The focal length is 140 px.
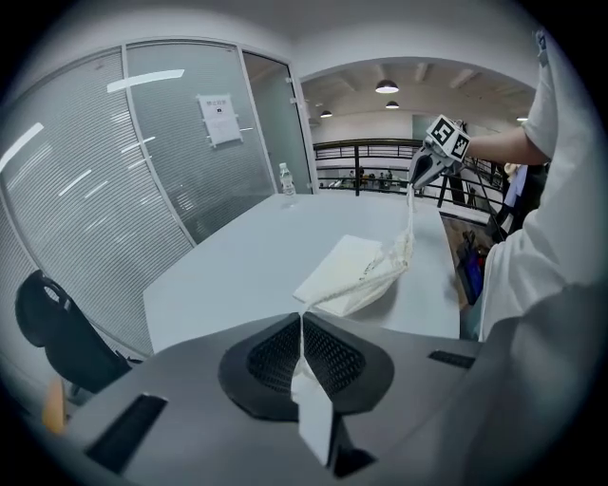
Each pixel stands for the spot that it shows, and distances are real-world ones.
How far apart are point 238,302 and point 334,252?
305mm

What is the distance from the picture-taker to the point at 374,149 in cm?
268.0

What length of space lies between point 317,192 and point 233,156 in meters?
1.758

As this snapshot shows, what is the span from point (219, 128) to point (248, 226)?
1069 mm

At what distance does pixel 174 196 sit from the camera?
83.4cm

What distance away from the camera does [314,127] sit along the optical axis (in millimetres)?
3576

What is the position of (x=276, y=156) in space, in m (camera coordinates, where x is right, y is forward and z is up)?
(-0.451, 2.228, 1.483)

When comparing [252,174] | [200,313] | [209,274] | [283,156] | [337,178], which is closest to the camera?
[200,313]

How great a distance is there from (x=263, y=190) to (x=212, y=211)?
0.662 m

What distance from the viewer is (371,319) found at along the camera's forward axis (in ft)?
0.845

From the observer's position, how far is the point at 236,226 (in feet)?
2.386

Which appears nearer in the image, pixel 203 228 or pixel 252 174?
pixel 203 228

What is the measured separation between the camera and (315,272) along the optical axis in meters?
0.376

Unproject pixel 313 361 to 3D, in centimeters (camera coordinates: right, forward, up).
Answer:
(0.7, 8.7, -8.8)

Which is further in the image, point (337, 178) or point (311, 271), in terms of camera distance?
point (337, 178)

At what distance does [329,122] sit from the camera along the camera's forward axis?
3426 mm

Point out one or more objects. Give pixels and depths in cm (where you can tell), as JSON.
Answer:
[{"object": "string", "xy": [302, 318]}, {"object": "bag", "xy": [361, 271], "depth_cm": 35.1}]

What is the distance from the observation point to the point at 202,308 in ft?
1.133
